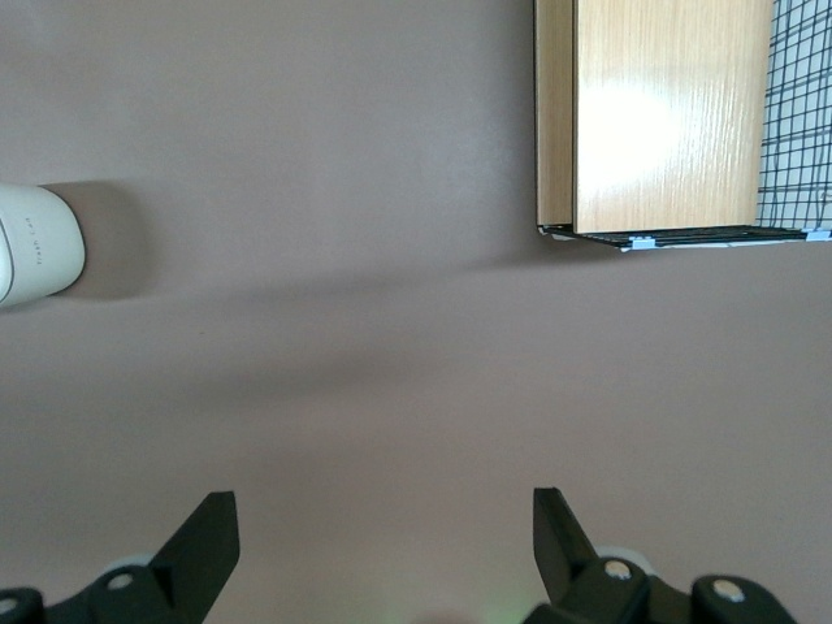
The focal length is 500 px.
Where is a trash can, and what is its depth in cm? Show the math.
Pixel: (33, 245)
Endpoints: (42, 187), (42, 297)
Size in pixels = 297 - 187 = 110 px
True size: about 11.8 cm
Distance from the camera = focal length * true size / size in pixels = 500 * 11.8 / 110 = 53.6 cm
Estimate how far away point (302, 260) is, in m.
0.59
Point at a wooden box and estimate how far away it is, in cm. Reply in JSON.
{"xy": [650, 117], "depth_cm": 40.5}
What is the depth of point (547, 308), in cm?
60.1
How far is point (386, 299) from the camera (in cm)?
59.8
